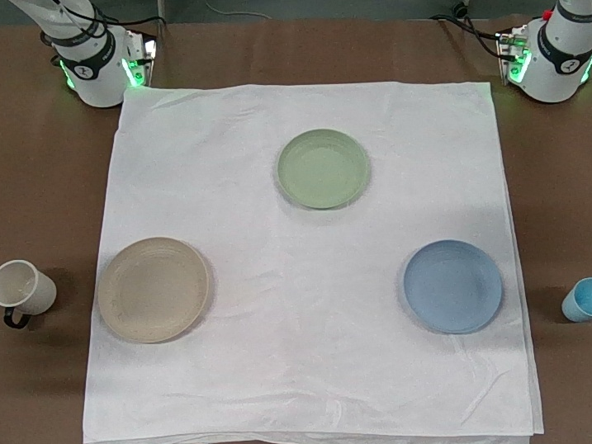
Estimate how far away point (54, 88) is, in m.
1.305
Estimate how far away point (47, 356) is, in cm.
108.7
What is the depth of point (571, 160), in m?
1.214
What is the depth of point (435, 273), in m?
1.117
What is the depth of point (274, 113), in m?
1.261
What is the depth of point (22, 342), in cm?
110.0
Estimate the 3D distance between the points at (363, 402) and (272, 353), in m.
0.202
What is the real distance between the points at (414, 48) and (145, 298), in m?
0.872
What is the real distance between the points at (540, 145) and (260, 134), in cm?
63.7
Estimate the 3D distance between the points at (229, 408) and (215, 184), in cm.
48.9
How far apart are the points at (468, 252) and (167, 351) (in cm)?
64.1
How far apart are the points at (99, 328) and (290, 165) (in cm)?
52.8
